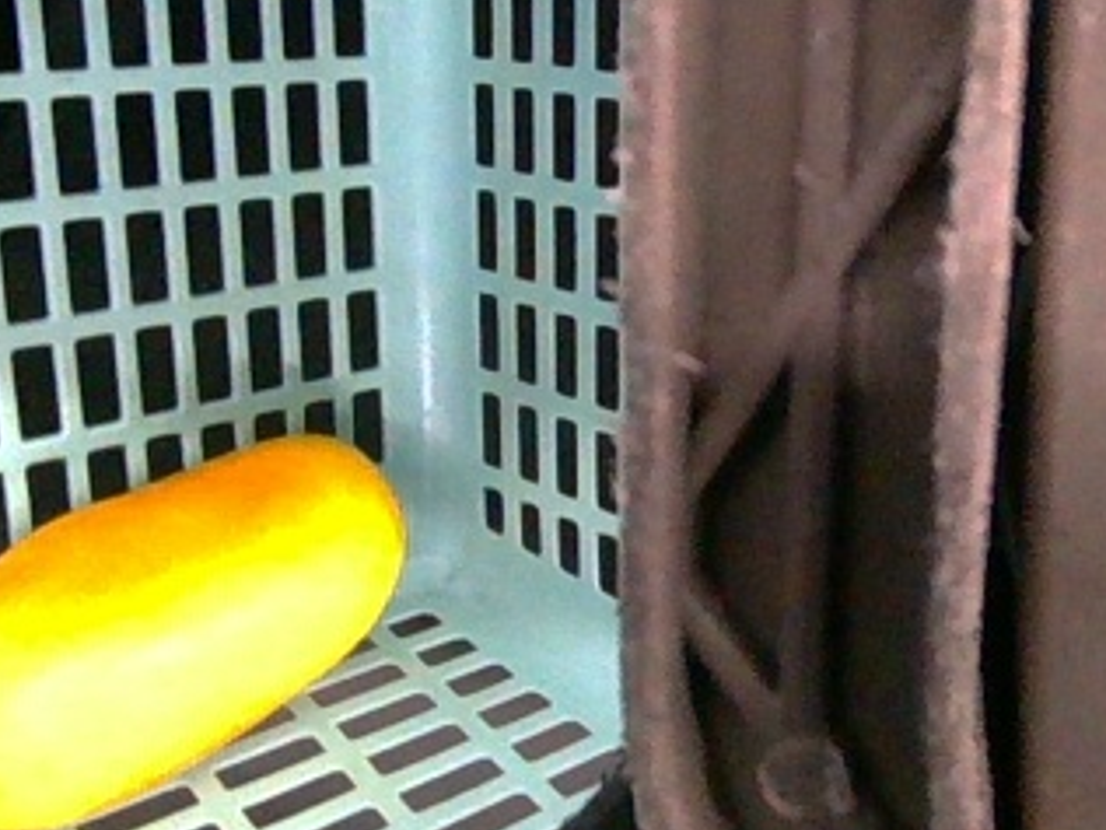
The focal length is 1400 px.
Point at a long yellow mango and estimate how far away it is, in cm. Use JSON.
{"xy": [166, 614], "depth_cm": 28.2}
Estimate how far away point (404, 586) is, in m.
0.37
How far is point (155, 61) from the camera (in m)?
0.31
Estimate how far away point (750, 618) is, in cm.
7.5
